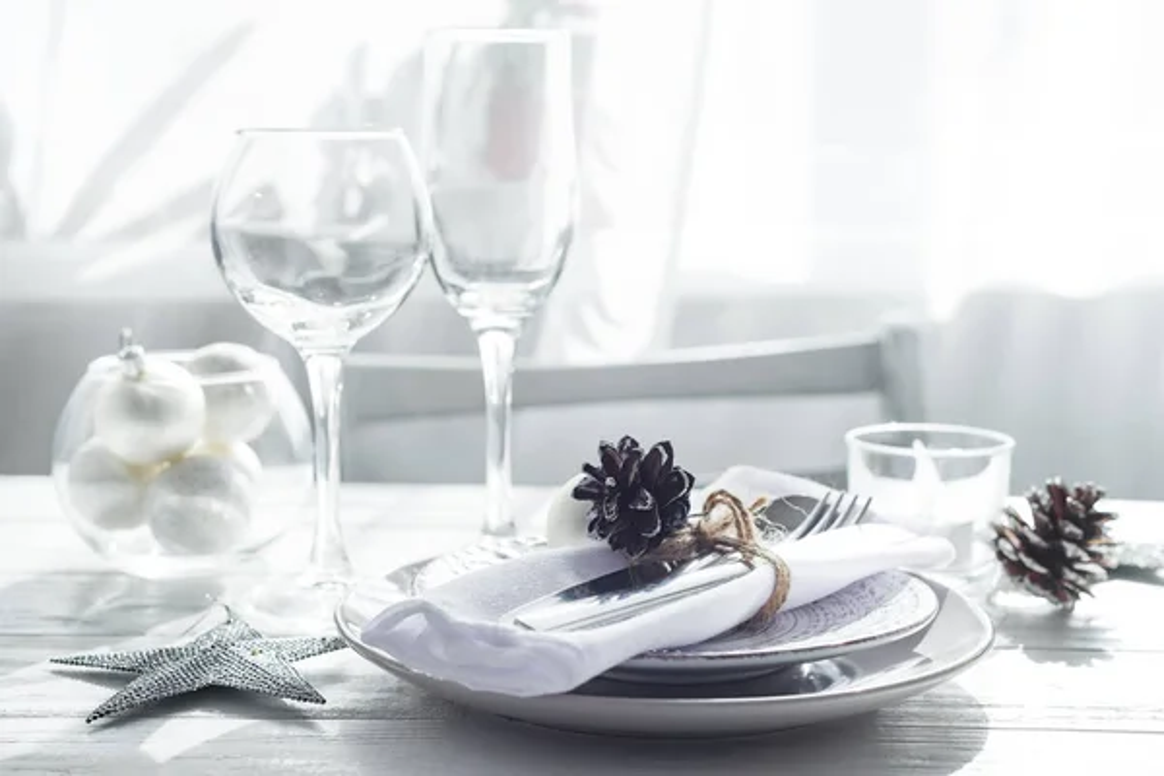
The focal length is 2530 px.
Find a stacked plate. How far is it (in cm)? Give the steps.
Location: (732, 664)
Opposite edges: (342, 635), (976, 658)
Size in pixels = √((976 - 342)² + (658 - 635)²) = 634 px
Real size ≈ 25.6 cm
Depth = focal length × real size / size in pixels = 2530 × 25.6 / 634 = 102.2 cm
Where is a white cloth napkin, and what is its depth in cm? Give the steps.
Location: (584, 654)
Opposite edges: (369, 643), (945, 544)
Size in pixels = √((945 - 369)² + (643 - 544)²) = 584 px
Real size ≈ 23.1 cm
Depth = focal length × real size / size in pixels = 2530 × 23.1 / 584 = 100.1 cm
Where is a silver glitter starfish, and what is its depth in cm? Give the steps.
Location: (212, 668)
Opposite edges: (53, 660), (340, 648)
Size in pixels = √((340 - 53)² + (660 - 648)²) = 287 px
Real size ≈ 12.3 cm
Depth = focal length × real size / size in pixels = 2530 × 12.3 / 287 = 108.4 cm
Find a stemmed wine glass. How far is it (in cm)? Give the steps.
Location: (499, 200)
Opposite edges: (499, 30), (499, 534)
Size in pixels = 534 - 30 = 504 px
Real size ≈ 25.0 cm
Depth = focal length × real size / size in pixels = 2530 × 25.0 / 504 = 125.5 cm
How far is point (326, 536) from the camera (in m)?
1.240
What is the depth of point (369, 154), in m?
1.176
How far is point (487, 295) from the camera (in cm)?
127.1
